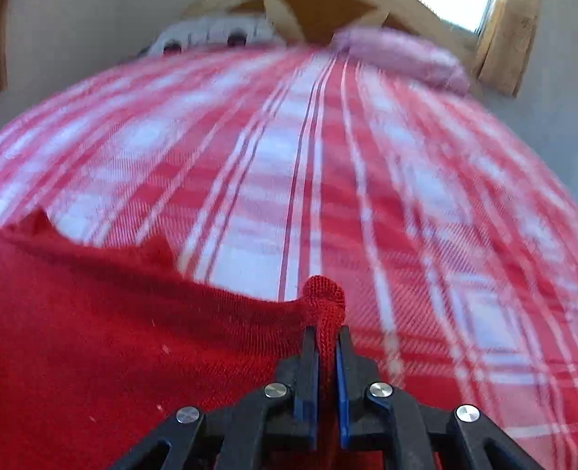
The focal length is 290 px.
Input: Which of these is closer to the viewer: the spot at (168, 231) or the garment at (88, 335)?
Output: garment at (88, 335)
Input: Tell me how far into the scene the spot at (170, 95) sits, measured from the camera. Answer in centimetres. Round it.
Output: 44
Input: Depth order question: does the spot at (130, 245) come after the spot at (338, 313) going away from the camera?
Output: Yep.
